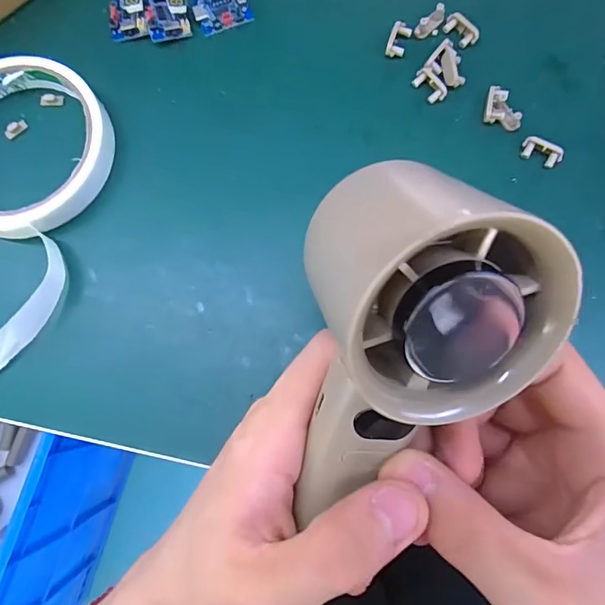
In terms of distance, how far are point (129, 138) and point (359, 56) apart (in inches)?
5.12

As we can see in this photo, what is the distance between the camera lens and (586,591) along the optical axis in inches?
4.87

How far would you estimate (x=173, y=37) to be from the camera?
24.1 cm

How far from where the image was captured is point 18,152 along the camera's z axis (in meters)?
0.24

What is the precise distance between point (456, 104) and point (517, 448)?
16.9cm

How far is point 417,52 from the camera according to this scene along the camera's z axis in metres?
0.24

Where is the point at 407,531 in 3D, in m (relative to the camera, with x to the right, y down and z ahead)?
(0.030, 0.065, 0.128)

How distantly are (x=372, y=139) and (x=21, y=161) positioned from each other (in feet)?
0.62

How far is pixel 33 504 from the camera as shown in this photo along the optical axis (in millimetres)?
578

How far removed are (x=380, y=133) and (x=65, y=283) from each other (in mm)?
178

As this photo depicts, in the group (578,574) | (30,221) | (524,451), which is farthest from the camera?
(30,221)

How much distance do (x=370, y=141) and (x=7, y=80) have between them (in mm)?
194

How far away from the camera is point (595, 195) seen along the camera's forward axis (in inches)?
8.62

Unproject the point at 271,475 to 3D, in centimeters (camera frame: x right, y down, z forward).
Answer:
(-1.0, 5.5, 14.1)

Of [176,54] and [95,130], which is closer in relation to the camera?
[95,130]

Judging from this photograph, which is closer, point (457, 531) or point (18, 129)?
point (457, 531)

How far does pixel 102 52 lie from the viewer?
0.820 feet

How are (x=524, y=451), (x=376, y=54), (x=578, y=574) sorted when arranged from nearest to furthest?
(x=578, y=574) → (x=524, y=451) → (x=376, y=54)

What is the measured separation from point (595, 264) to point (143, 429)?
229 millimetres

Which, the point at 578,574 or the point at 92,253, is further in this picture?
the point at 92,253

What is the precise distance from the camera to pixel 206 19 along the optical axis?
0.799 feet

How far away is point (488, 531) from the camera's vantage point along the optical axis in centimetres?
12.7

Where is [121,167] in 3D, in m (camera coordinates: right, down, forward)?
(-0.096, -0.071, 0.236)
